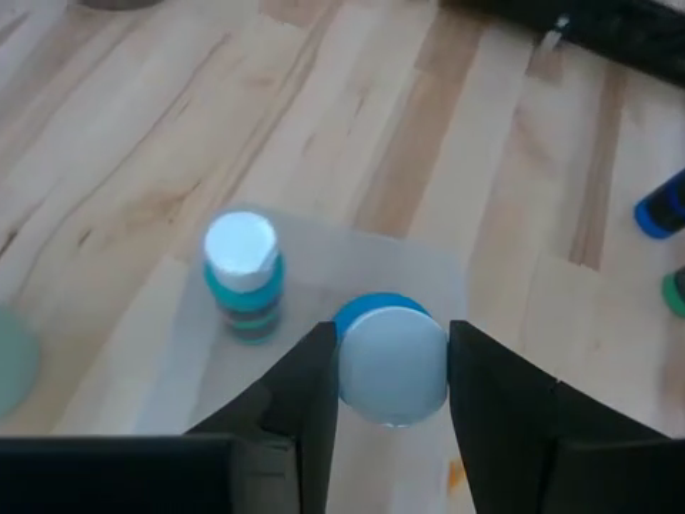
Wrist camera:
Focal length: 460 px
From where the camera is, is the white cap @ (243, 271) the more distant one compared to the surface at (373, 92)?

No.

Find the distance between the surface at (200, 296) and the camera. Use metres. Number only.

0.270

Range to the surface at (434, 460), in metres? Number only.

0.248

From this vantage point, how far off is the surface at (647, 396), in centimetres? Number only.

27.7

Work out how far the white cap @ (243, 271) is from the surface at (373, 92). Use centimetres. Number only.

23.1

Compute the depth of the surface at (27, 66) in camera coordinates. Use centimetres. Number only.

32.1

